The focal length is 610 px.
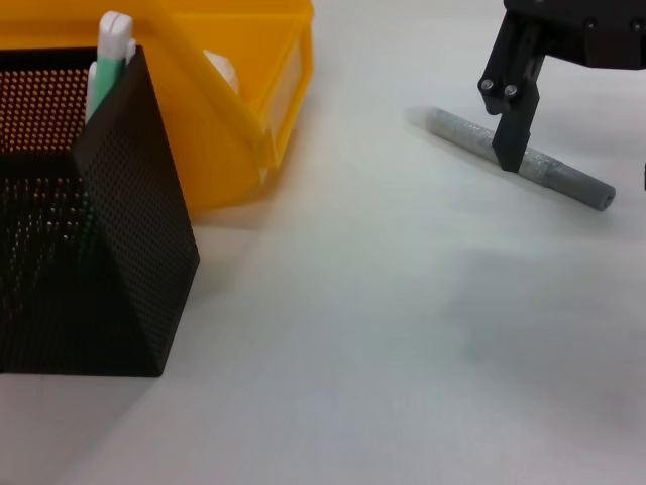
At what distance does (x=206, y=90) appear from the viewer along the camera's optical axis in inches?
10.54

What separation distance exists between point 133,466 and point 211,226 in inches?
5.30

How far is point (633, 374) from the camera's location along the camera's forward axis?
239mm

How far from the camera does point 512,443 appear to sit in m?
0.221

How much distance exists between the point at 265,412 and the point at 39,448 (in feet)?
0.281

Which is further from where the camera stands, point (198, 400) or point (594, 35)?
point (198, 400)

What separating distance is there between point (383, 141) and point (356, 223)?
7.8 cm

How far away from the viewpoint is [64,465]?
22.8cm

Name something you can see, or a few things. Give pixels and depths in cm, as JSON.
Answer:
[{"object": "knife", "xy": [537, 168], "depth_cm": 32.4}, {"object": "pen holder", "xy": [91, 232], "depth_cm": 20.1}]

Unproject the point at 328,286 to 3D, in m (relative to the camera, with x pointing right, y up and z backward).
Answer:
(0.006, -0.019, -0.286)

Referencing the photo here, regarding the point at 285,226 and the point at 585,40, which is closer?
the point at 585,40

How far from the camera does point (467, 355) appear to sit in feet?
0.823

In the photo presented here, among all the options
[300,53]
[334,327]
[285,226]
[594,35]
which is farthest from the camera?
[300,53]

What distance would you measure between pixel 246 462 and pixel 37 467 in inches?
3.04

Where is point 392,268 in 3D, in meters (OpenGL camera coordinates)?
(0.036, -0.011, -0.292)

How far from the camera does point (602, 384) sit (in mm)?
237

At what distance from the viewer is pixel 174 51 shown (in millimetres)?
255

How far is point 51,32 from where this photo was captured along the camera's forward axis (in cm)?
26.1
